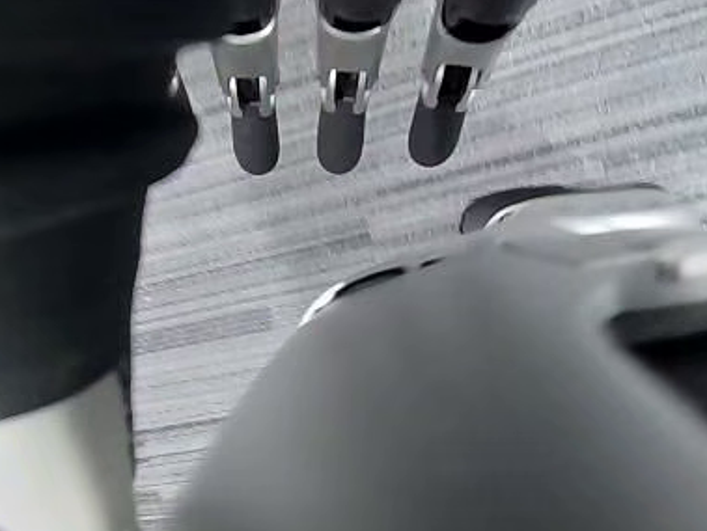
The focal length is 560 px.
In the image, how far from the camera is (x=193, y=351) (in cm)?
65.0

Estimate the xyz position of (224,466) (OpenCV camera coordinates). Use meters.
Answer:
(-0.026, 0.041, 0.109)

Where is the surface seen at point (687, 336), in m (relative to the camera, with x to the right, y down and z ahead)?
(0.087, 0.019, 0.157)

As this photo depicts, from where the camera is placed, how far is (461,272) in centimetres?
16.3

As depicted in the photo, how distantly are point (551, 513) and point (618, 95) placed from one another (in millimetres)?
533

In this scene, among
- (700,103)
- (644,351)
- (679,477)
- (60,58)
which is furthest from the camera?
(700,103)

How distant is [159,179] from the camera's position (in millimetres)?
61

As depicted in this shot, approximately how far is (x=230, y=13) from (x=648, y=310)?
0.517ft

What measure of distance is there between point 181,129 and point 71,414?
0.04 m

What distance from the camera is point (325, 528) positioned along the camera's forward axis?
0.09 metres

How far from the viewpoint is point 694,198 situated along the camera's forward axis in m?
0.54

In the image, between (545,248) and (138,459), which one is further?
(138,459)

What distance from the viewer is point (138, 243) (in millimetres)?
65

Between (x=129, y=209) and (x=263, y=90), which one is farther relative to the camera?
(x=263, y=90)

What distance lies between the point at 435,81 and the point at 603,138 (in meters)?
0.44

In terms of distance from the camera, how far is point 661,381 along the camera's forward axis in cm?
12.1

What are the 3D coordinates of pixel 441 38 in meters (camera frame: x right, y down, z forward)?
(0.020, -0.054, 0.141)

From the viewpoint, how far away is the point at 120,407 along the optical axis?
69 millimetres

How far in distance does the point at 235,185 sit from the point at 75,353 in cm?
57.7

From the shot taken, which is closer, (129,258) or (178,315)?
(129,258)

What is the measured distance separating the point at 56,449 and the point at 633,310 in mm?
159

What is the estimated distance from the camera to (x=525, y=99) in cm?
55.4

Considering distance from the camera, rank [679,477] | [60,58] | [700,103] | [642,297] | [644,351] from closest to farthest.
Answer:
[60,58]
[679,477]
[644,351]
[642,297]
[700,103]
